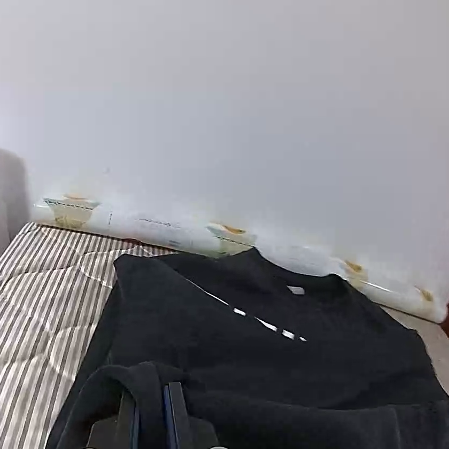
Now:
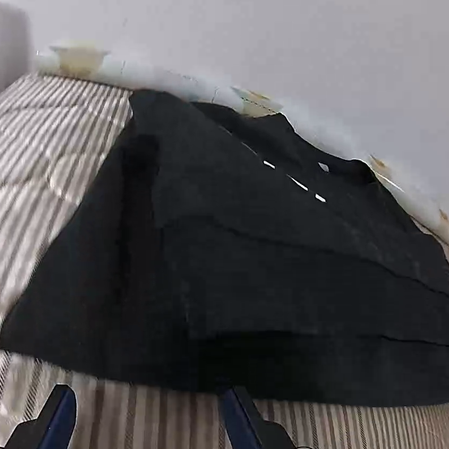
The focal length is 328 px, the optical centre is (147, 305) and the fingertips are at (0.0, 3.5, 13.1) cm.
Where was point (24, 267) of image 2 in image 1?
[34, 437]
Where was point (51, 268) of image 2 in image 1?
[56, 440]
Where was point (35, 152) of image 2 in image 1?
[36, 326]
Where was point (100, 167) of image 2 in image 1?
[91, 339]
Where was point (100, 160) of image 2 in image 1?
[90, 331]
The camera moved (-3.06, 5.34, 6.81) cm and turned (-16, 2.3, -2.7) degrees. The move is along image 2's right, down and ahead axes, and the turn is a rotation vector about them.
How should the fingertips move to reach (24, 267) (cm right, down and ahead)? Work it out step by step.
In image 1: (34, 437)
Lens distortion: too large to triangulate
Estimated depth: about 17.5 cm
Right of the camera: about -7.0 cm
Down from the camera: about -2.1 cm
Offset = (right, down, depth) - fingertips = (-7.0, -2.1, 17.5) - (0.0, 3.5, 13.1) = (-7.0, -5.6, 4.4) cm
Between the fingers? no
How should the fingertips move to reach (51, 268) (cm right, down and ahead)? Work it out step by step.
In image 1: (56, 440)
Lens distortion: too large to triangulate
Estimated depth: about 16.5 cm
Right of the camera: about -5.0 cm
Down from the camera: about -1.9 cm
Offset = (right, down, depth) - fingertips = (-5.0, -1.9, 16.5) - (0.0, 3.5, 13.1) = (-5.0, -5.4, 3.4) cm
Between the fingers? no
